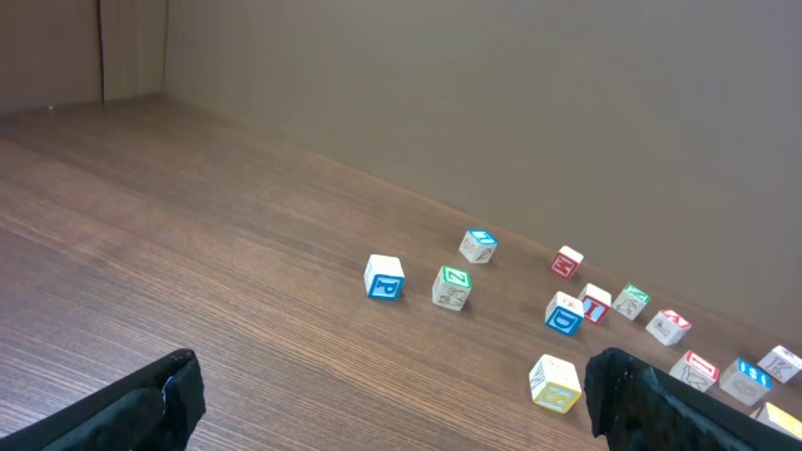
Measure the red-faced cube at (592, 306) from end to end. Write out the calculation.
Real span ≈ 3.9 cm
Edge pixels: (586, 319), (601, 290)
Span in the image = sqrt((601 - 586)^2 + (319 - 290)^2) = 33 px
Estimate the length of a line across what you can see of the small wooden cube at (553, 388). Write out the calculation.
Real span ≈ 4.1 cm
Edge pixels: (547, 408), (563, 360)
Span in the image = sqrt((563 - 547)^2 + (408 - 360)^2) = 51 px
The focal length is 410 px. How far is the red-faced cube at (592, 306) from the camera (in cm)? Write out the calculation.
Depth = focal length * real span / span in the image = 410 * 3.9 / 33 = 48.5 cm
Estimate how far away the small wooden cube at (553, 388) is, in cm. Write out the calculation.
Depth = focal length * real span / span in the image = 410 * 4.1 / 51 = 33.0 cm
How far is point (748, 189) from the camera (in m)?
0.529
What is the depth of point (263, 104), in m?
0.643
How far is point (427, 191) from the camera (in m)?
0.638
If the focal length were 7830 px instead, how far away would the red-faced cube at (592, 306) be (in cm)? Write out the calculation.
Depth = focal length * real span / span in the image = 7830 * 3.9 / 33 = 925.4 cm
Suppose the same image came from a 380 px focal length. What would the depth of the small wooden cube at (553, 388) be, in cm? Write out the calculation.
Depth = focal length * real span / span in the image = 380 * 4.1 / 51 = 30.5 cm
